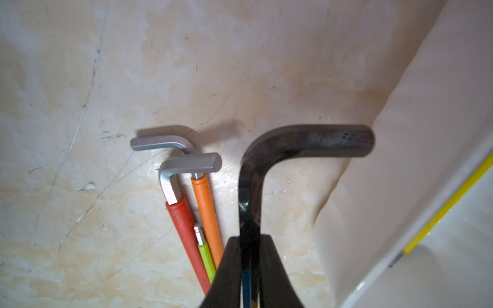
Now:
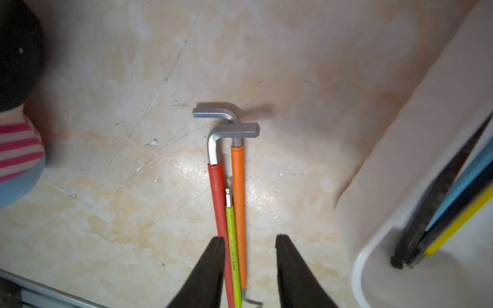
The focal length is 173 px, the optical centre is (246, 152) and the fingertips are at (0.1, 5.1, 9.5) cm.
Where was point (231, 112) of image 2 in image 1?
[183, 138]
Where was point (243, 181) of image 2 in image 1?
[214, 213]
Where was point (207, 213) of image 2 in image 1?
[178, 250]
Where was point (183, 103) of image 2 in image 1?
[117, 133]
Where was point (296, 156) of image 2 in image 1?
[272, 175]
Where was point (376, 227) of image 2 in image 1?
[364, 271]
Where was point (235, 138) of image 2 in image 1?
[192, 172]
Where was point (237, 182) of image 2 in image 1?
[207, 216]
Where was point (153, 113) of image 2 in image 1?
[79, 151]
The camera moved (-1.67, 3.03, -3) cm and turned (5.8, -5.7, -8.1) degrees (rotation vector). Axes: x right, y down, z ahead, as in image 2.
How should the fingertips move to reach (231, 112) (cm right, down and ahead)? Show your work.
In image 1: (183, 138)
Lens distortion: small
Without the rotation = (183, 138) rotated by (-5.8, 5.7, 8.1) degrees = (203, 148)
Shift in y = 148 - 112 = 36 px
Pixels from centre = 148 - 152 = -4 px
Depth = (focal length * move down - pixels from centre * move ahead) / shift = (173 * 3.03 - (-4) * (-3)) / 36 = (524.19 - 12) / 36 = 512.19 / 36 = 14.2 cm
Right of the camera ~ -1.2 cm
Down from the camera ~ -3.1 cm
From the fingertips = (right, down, depth) - fingertips = (-1.2, -3.1, 14.2) - (0.1, 5.1, 9.5) = (-1.3, -8.2, 4.7) cm
Between the fingers? no
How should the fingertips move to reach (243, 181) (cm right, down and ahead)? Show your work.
In image 1: (214, 213)
Lens distortion: small
Without the rotation = (214, 213) rotated by (-5.8, 5.7, 8.1) degrees = (221, 228)
Shift in y = 228 - 181 = 47 px
Pixels from centre = 228 - 152 = 76 px
Depth = (focal length * move down - pixels from centre * move ahead) / shift = (173 * 3.03 - 76 * (-3)) / 47 = (524.19 - (-228)) / 47 = 752.19 / 47 = 16.0 cm
Right of the camera ~ -0.3 cm
Down from the camera ~ 2.5 cm
From the fingertips = (right, down, depth) - fingertips = (-0.3, 2.5, 16.0) - (0.1, 5.1, 9.5) = (-0.4, -2.6, 6.5) cm
Between the fingers? no
